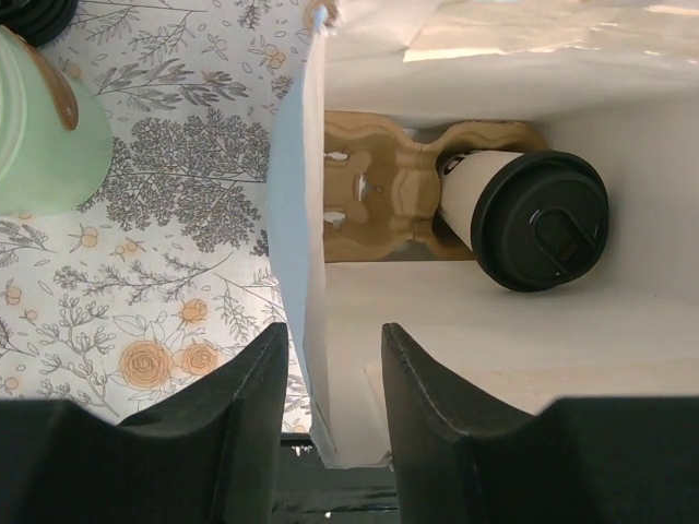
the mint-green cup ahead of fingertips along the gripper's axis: 111 mm
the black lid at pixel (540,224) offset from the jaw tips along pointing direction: 114 mm
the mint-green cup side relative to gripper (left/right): Left
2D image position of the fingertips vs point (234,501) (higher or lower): Higher
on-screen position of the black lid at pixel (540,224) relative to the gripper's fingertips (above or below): Above
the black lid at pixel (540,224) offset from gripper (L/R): Right: 117 mm
